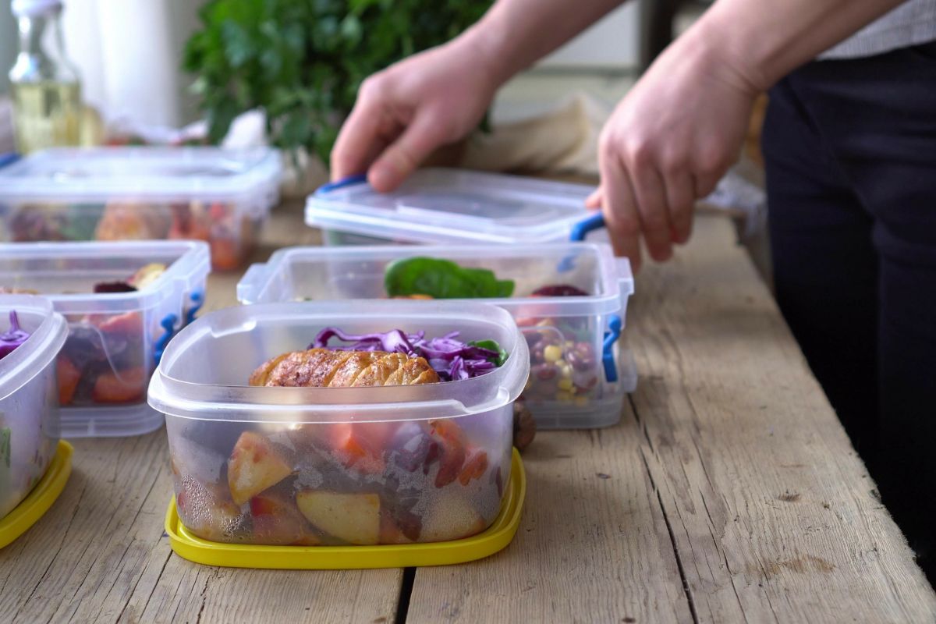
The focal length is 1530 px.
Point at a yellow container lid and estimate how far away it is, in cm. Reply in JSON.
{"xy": [359, 553], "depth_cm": 68.3}
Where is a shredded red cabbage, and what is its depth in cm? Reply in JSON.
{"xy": [417, 346], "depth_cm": 74.8}
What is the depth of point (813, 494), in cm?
74.6
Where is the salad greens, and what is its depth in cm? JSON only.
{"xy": [443, 280], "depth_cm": 87.8}
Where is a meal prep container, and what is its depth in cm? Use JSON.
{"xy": [544, 320], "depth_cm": 82.2}
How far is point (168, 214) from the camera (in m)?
1.135
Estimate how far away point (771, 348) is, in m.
0.938
